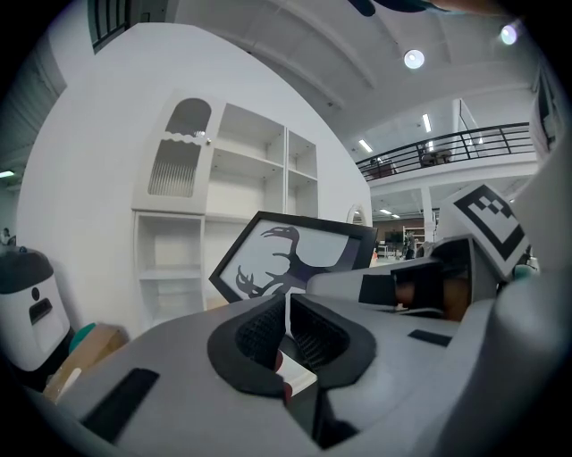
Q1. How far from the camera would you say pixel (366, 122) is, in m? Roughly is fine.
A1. 3.17 metres

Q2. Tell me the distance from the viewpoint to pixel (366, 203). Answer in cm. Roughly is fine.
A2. 194 centimetres

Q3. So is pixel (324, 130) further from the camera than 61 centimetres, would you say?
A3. yes

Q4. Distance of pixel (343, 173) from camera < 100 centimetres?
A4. no

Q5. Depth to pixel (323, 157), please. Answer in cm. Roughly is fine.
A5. 137 centimetres

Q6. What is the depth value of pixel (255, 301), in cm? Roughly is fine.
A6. 9 centimetres

